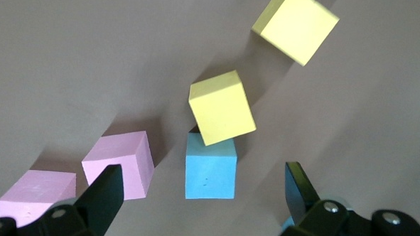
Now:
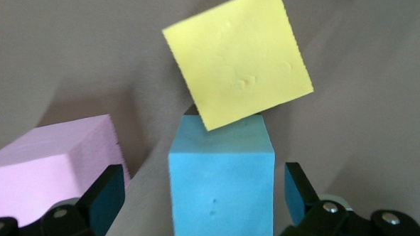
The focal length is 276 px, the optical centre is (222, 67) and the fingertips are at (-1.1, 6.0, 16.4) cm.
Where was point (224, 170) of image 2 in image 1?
[212, 164]
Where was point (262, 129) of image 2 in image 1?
[232, 143]
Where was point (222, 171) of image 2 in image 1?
[211, 165]
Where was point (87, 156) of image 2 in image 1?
[140, 155]
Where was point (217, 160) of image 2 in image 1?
[209, 159]
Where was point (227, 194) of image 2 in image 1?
[212, 176]
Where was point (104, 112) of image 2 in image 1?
[143, 129]
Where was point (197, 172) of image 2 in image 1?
[199, 165]
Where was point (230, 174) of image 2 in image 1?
[215, 166]
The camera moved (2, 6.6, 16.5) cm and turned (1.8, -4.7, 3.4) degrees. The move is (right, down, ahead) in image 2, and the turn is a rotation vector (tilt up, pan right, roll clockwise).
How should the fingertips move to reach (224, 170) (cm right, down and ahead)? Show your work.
Same point in image 1: (212, 164)
Lens distortion: small
Without the rotation = (212, 164) rotated by (-1.8, 4.7, -3.4) degrees = (241, 174)
Shift in x = 241 - 224 = 17 px
Pixels from centre = 241 - 222 = 19 px
Depth = (focal length · move right - pixels from centre · move ahead) / shift = (276 · 2 - 19 · 16.5) / 17 = (552 - 313.5) / 17 = 238.5 / 17 = 14.0 cm
Right of the camera = (x - centre x) · depth / focal length = (224 - 222) · 14.0 / 276 = 0.1 cm
Down from the camera = (y - centre y) · depth / focal length = (170 - 67) · 14.0 / 276 = 5.2 cm
From the fingertips = (right, down, depth) - fingertips = (0.1, 5.2, 14.0) - (-1.1, 6.0, 16.4) = (1.2, -0.8, -2.4) cm
Between the fingers? maybe
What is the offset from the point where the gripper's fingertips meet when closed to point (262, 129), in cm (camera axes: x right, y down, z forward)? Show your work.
Same point in image 1: (232, 143)
Lens distortion: small
Without the rotation = (232, 143) rotated by (-1.8, 4.7, -3.4) degrees = (260, 152)
Shift in y = 152 - 129 = 23 px
Pixels from centre = 152 - 67 = 85 px
Depth = (focal length · move down - pixels from centre · move ahead) / shift = (276 · 6.6 - 85 · 16.5) / 23 = (1821.6 - 1402.5) / 23 = 419.1 / 23 = 18.2 cm
Right of the camera = (x - centre x) · depth / focal length = (262 - 222) · 18.2 / 276 = 2.6 cm
Down from the camera = (y - centre y) · depth / focal length = (129 - 67) · 18.2 / 276 = 4.1 cm
From the fingertips = (right, down, depth) - fingertips = (2.6, 4.1, 18.2) - (-1.1, 6.0, 16.4) = (3.7, -1.9, 1.8) cm
Between the fingers? no
